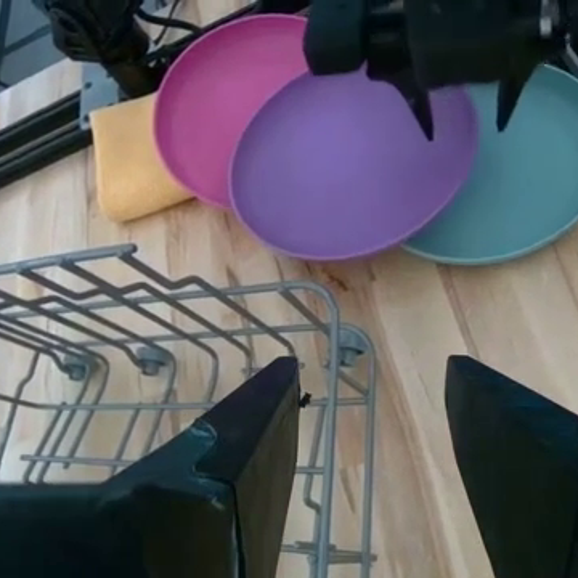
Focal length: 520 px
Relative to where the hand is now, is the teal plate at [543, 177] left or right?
right
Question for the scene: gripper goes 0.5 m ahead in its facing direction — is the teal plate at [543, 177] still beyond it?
nope
